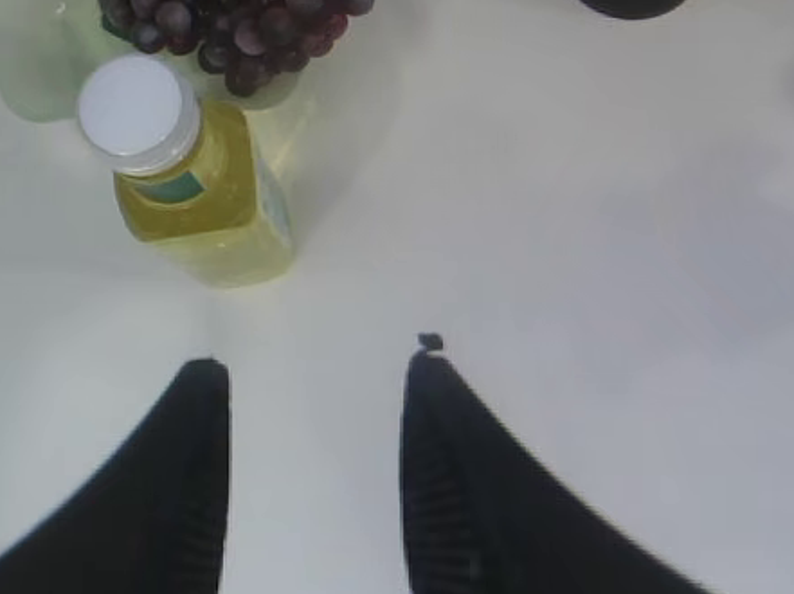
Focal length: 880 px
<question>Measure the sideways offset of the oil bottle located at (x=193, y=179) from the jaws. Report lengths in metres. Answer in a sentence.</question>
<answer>To line the gripper up with the oil bottle located at (x=193, y=179), it needs to move 0.045 meters left.</answer>
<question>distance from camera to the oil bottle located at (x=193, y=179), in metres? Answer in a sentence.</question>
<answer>The estimated depth of the oil bottle located at (x=193, y=179) from the camera is 0.341 meters.</answer>
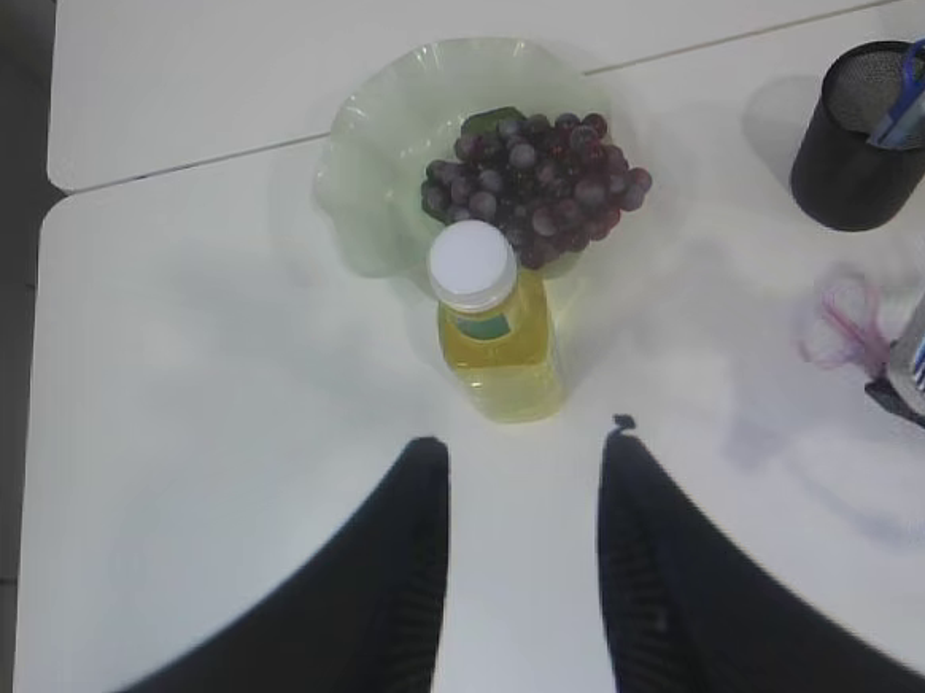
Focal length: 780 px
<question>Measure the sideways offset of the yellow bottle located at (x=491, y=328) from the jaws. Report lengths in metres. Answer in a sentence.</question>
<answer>To line the gripper up with the yellow bottle located at (x=491, y=328), it needs to move 0.013 meters left.</answer>
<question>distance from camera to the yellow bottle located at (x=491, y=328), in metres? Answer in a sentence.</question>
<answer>The estimated depth of the yellow bottle located at (x=491, y=328) from the camera is 0.393 meters.</answer>
